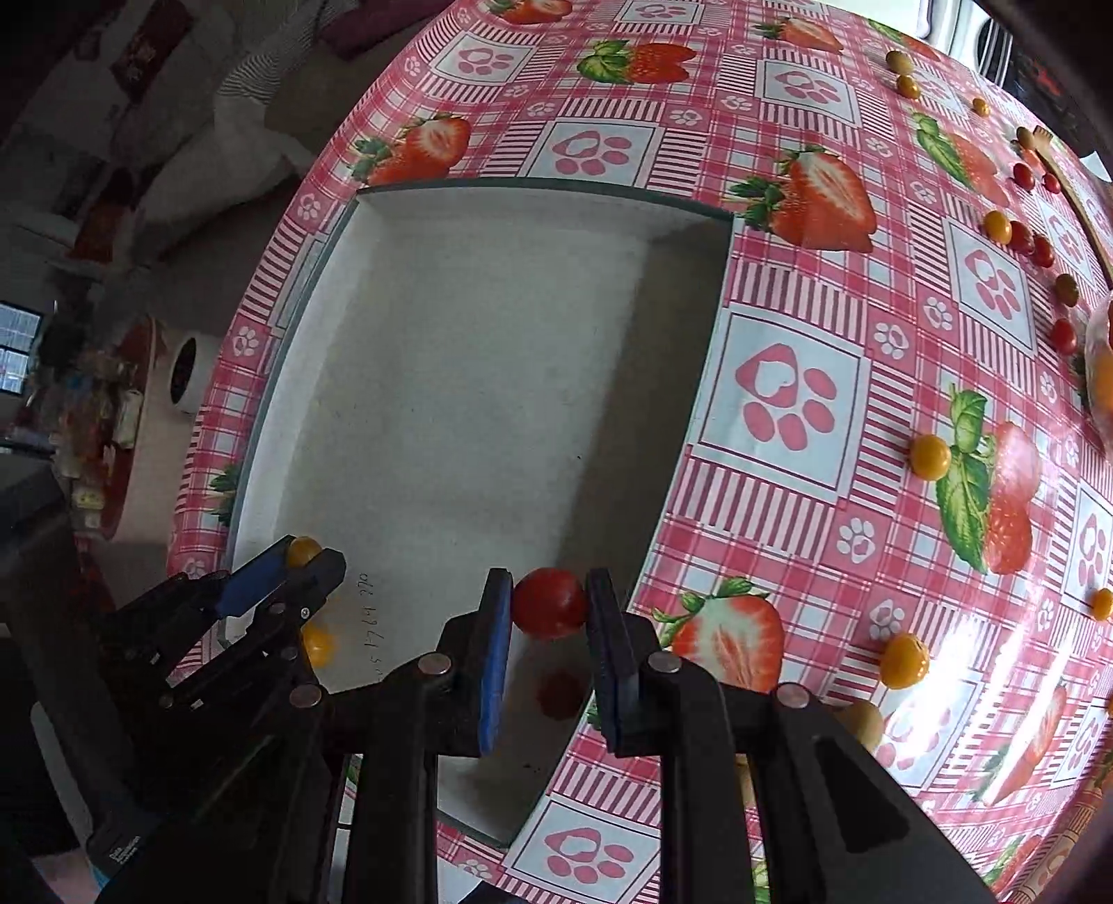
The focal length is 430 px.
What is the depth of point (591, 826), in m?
0.157
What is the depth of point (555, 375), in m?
0.182
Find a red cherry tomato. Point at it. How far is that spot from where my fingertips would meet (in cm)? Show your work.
Where the fingertips would meet: pixel (549, 592), depth ≈ 12.9 cm
Red cherry tomato: pixel (547, 603), depth ≈ 11.1 cm
Forward = object depth - fingertip depth = 11.1 - 12.9 = -1.8 cm
Right of the fingertips ≈ -0.1 cm
Down from the fingertips ≈ -0.2 cm
Straight-line distance = √(forward² + right² + down²) = √((-1.8)² + (-0.1)² + (-0.2)²) = 1.8 cm
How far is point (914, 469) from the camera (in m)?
0.131
